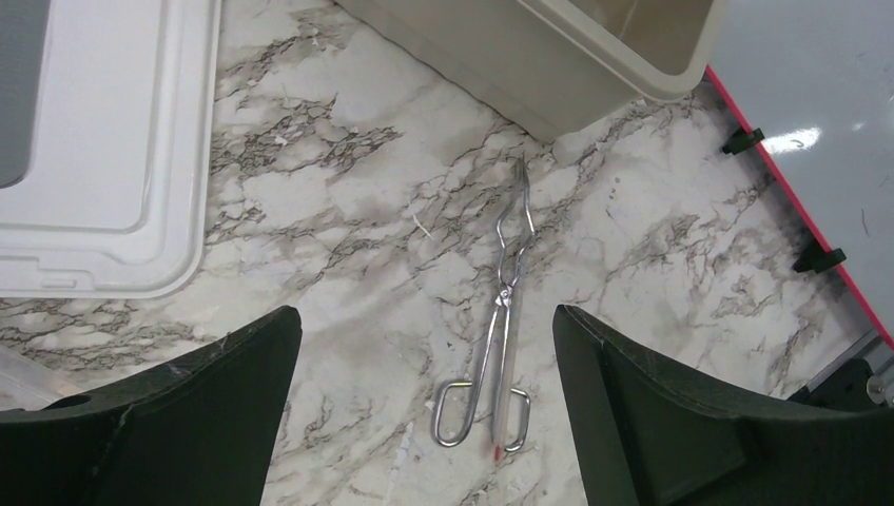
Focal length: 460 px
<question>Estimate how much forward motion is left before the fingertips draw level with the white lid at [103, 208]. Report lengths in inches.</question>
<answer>about 4.8 inches</answer>
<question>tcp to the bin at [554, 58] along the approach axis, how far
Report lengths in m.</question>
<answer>about 0.200 metres</answer>
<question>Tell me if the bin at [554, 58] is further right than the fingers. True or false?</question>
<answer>true</answer>
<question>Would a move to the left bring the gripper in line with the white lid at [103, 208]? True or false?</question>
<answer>true</answer>
